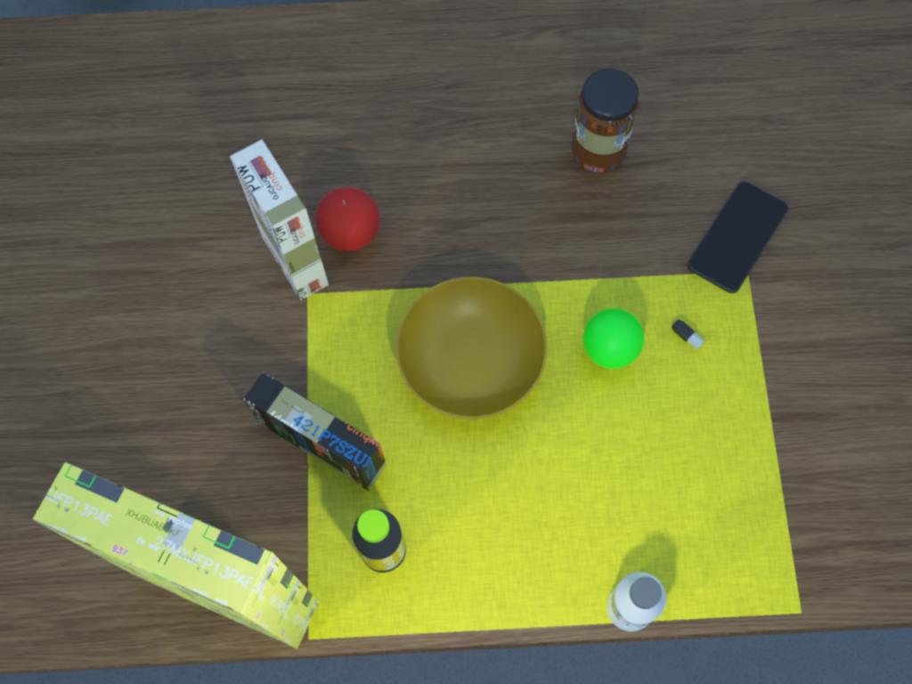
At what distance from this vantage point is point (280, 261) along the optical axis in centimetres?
129.0

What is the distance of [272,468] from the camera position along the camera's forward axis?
124.6 centimetres

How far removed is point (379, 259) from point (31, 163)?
0.462 meters

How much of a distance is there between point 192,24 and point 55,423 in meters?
0.559

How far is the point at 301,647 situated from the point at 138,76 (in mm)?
759

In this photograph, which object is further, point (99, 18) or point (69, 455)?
point (99, 18)

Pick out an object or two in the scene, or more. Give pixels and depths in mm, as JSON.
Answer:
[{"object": "ball", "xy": [613, 337], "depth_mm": 1224}, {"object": "bowl", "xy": [471, 347], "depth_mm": 1290}]

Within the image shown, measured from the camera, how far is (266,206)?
114.1cm

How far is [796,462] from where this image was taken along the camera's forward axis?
4.070 ft

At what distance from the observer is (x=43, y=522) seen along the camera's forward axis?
919mm

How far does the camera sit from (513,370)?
4.185 ft

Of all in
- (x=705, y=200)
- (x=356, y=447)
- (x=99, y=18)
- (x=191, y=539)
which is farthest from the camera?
(x=99, y=18)

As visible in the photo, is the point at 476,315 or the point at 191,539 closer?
the point at 191,539

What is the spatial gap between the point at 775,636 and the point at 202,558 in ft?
4.577

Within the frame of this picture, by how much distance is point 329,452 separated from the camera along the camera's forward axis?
3.805 feet

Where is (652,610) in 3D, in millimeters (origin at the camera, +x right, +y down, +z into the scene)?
(194, 265, 1090)

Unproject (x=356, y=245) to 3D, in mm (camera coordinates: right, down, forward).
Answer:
(-117, -114, 1301)

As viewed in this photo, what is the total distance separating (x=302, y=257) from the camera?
4.030 feet
